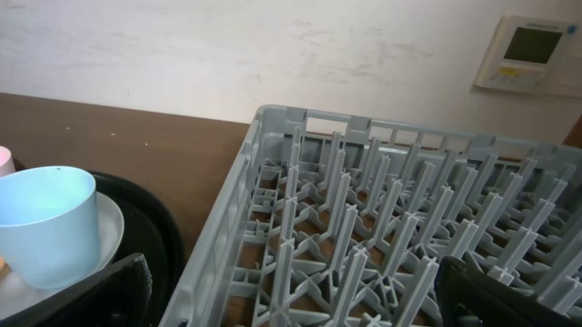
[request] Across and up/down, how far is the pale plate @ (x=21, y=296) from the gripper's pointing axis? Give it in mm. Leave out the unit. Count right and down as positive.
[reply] (-222, 130)
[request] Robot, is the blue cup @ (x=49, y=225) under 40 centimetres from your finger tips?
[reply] yes
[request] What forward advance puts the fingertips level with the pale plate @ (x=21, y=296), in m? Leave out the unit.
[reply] 0.101
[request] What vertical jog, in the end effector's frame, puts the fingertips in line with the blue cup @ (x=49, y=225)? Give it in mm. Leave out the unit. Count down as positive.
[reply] 55
